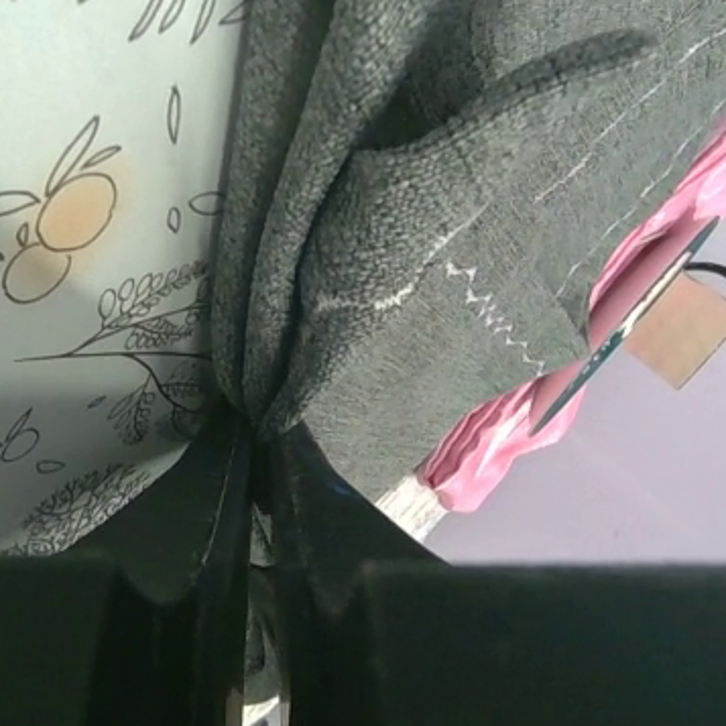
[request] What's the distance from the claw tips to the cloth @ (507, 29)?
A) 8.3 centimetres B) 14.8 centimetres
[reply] A) 8.3 centimetres
